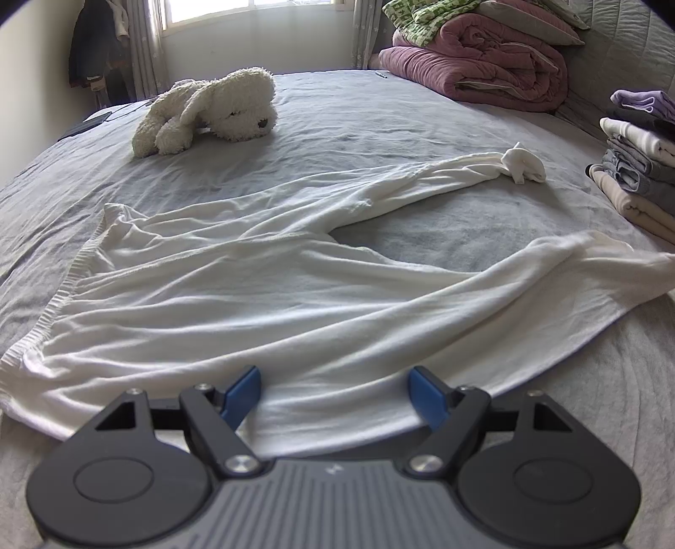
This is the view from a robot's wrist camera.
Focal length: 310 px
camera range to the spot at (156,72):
1563 millimetres
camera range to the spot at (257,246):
209 millimetres
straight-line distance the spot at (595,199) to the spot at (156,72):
2534 millimetres
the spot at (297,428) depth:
138 millimetres
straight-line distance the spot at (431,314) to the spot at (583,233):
234 millimetres
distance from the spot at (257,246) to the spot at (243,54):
2359 millimetres
